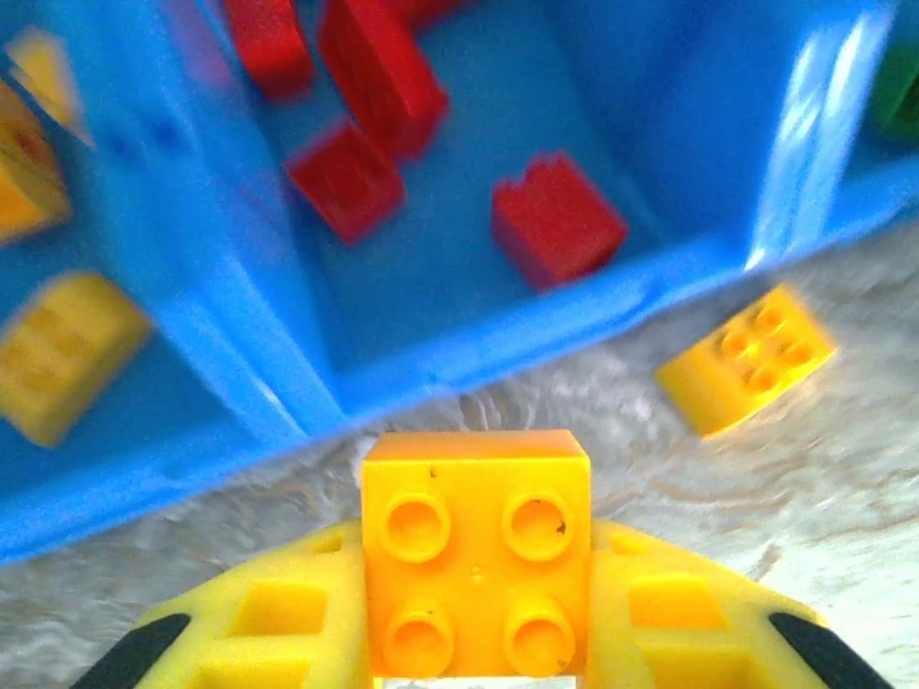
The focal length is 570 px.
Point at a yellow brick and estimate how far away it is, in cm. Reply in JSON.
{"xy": [477, 517], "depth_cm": 7.7}
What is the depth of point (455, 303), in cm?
22.5
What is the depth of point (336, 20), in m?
0.219
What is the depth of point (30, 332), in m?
0.206
